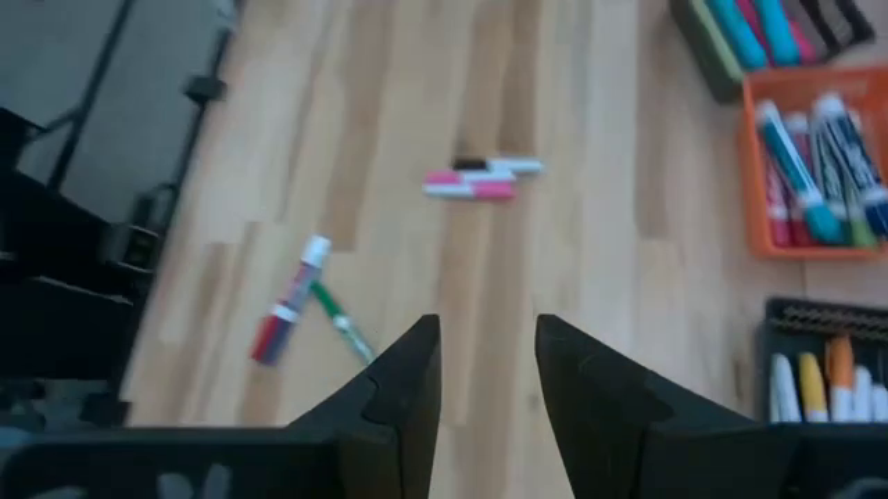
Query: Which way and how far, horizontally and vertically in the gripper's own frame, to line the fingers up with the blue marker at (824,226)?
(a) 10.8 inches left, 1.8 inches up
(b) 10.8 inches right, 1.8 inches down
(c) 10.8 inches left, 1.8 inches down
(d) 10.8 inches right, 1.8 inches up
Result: b
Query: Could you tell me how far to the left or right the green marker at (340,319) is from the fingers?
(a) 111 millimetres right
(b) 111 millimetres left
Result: b
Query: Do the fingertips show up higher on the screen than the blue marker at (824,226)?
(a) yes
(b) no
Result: b
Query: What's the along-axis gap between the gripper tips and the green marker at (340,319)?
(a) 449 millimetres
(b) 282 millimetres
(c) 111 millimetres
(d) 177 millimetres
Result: b
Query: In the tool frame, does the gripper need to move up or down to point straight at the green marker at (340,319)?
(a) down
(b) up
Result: a
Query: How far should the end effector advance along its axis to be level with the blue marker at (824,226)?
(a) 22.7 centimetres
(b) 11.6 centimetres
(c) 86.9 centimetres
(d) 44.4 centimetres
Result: a
